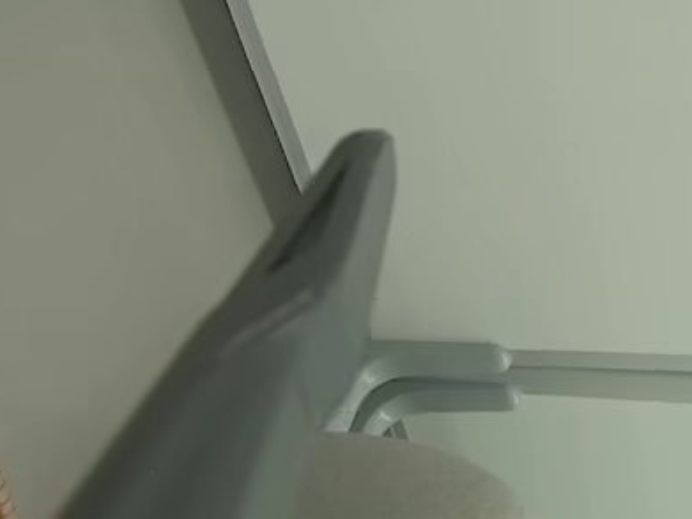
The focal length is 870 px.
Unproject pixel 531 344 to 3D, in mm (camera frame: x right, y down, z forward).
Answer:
(204, 93, 945)

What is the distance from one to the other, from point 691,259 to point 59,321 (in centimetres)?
54.0

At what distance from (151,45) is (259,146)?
0.188 metres

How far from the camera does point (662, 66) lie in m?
0.653

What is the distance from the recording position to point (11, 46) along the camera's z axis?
644 millimetres

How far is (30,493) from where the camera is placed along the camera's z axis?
27.29 inches

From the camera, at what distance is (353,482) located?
0.716 meters

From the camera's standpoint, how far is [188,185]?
83.3 cm

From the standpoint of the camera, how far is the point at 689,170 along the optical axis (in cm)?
71.8

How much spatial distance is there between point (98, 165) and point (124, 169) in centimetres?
3.2

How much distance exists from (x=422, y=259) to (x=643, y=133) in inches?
11.21

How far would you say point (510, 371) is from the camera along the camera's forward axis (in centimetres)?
98.9

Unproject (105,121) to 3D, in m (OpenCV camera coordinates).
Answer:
(-0.187, -0.112, 0.729)

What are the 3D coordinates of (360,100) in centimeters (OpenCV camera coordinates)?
(1.3, -14.4, 78.4)

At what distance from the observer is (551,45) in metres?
0.675

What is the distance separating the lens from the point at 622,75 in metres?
0.673
